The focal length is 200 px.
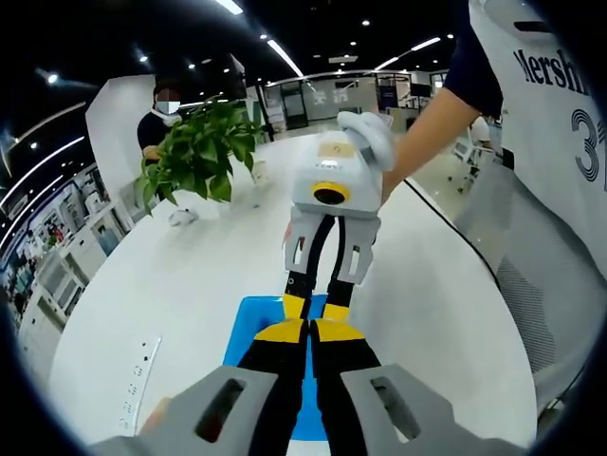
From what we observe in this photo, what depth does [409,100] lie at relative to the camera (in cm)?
400.4

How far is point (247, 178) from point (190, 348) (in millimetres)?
731

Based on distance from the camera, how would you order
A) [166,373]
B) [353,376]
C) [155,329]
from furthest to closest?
[155,329] > [166,373] > [353,376]

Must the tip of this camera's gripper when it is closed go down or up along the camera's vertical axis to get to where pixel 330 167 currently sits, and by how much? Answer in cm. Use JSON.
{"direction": "up", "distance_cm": 9.9}

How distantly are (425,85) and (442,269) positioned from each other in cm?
521.0

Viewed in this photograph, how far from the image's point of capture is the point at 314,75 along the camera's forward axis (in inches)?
184.65

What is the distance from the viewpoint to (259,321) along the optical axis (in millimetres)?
255

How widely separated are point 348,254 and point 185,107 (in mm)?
5876

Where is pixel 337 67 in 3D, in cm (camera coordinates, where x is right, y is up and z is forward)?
(88.2, 476.3, 444.3)

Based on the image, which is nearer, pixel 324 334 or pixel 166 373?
pixel 324 334

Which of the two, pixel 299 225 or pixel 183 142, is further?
pixel 183 142

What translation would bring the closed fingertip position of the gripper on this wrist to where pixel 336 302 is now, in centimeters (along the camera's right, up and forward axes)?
(2.1, -0.4, 4.7)

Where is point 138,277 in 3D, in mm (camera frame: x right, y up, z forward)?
(-456, -131, 387)

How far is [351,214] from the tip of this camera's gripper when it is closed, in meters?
0.099

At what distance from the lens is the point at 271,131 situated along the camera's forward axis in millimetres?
1624

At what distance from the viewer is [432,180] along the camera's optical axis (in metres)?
2.321

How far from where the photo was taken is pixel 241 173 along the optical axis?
36.36 inches

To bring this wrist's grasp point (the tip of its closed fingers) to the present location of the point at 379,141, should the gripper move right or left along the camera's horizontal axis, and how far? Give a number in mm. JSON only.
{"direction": "right", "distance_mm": 48}

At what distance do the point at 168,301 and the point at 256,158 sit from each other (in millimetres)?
1016

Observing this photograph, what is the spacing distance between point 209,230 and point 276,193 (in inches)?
9.50

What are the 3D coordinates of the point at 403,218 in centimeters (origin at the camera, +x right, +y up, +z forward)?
(21.2, 2.5, 40.4)

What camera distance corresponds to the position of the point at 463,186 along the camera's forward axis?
2.007 meters

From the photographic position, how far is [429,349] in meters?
0.179

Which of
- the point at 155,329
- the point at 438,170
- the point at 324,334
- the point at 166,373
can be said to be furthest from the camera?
the point at 438,170

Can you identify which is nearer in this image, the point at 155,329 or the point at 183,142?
the point at 155,329

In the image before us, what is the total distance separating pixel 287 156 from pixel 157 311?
3.067 ft

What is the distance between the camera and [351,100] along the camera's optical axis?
5.025 meters
